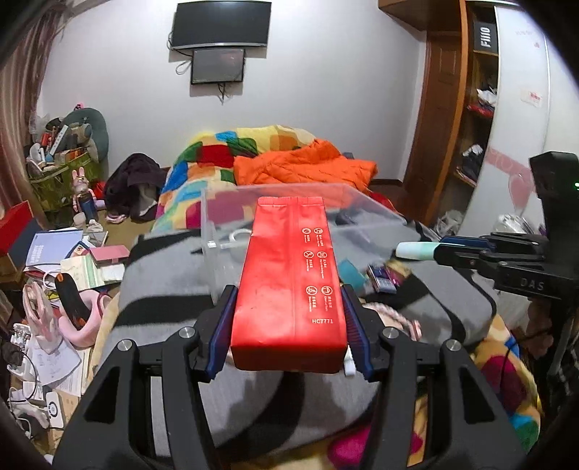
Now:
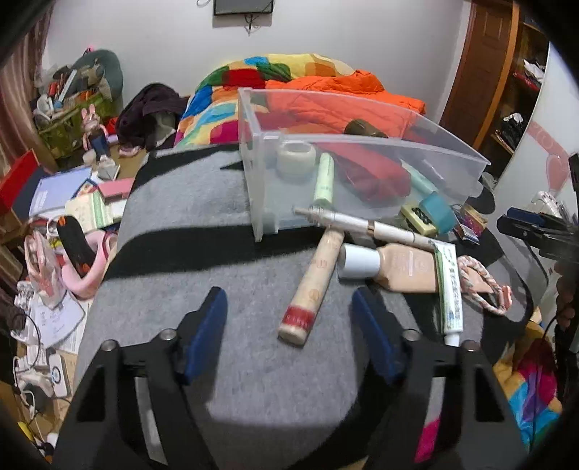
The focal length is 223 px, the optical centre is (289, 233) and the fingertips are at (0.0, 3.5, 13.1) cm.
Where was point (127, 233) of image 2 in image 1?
[128, 297]
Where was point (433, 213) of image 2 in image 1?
[344, 276]
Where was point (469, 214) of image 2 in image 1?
[390, 267]
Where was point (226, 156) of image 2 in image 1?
[194, 241]
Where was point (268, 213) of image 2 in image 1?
[220, 289]
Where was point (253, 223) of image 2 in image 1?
[211, 294]
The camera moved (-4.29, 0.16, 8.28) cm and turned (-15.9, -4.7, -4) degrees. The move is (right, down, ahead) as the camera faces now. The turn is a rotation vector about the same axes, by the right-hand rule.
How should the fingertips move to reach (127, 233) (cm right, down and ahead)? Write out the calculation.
In image 1: (128, 297)
Lens distortion: too large to triangulate
Estimated depth ≈ 15.3 cm
Right of the camera ≈ -13.8 cm
Down from the camera ≈ 0.0 cm
Offset = (right, down, depth) - fingertips = (-13.8, 0.0, 15.3) - (0.0, 3.5, 13.1) = (-13.8, -3.5, 2.2) cm
Between the fingers? no
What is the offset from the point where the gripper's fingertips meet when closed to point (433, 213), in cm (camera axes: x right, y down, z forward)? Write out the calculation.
In image 1: (344, 276)
Lens distortion: too large to triangulate
Estimated depth ≈ 16.0 cm
Right of the camera ≈ 12.2 cm
Down from the camera ≈ -1.7 cm
Offset = (right, down, depth) - fingertips = (12.2, -1.7, 16.0) - (0.0, 3.5, 13.1) = (12.2, -5.2, 2.9) cm
Between the fingers? no
